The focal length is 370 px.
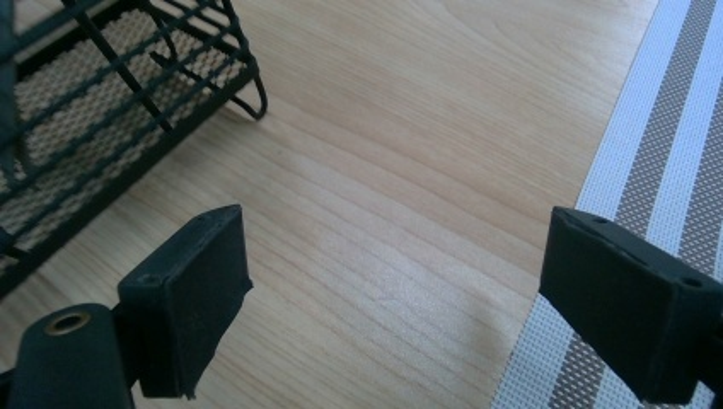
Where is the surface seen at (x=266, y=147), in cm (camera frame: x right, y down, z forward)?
(-4.1, -2.6, 16.3)

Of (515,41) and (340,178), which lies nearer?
(340,178)

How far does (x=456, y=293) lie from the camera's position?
0.129m

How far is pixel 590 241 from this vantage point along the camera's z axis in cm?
7.8

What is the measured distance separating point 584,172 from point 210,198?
15.4 centimetres

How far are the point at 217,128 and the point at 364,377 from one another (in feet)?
0.405

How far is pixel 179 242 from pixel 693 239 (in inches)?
6.70

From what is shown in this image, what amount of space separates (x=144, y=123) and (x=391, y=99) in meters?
0.117

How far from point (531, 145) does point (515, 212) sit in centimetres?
3.5

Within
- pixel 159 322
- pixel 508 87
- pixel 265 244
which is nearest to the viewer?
pixel 159 322

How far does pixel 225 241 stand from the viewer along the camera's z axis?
83 millimetres

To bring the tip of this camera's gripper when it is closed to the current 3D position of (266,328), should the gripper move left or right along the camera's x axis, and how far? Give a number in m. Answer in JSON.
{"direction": "left", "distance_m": 0.041}

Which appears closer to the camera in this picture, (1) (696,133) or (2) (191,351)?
(2) (191,351)

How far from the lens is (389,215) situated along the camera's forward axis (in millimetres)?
145

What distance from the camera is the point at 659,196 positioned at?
0.144 meters

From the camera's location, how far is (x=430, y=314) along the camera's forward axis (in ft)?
0.414

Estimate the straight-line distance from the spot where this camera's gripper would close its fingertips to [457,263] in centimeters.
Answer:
3.7

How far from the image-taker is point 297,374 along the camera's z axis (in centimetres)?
11.9

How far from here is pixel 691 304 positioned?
60 millimetres

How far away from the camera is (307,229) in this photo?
14.3cm

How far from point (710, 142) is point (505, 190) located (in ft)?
0.302

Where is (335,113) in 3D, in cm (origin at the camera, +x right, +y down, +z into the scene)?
(-1.1, -4.2, 17.1)

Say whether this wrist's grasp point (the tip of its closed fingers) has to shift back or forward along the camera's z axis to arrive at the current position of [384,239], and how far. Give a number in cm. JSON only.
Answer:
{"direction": "forward", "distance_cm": 2.8}

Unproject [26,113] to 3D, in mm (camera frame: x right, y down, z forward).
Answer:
(-162, -45, 179)

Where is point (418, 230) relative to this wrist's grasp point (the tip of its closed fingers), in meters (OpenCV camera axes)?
(0.013, 0.002, 0.029)

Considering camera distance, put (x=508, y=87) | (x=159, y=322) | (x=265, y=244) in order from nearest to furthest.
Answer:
1. (x=159, y=322)
2. (x=265, y=244)
3. (x=508, y=87)

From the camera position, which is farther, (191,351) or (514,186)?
(514,186)
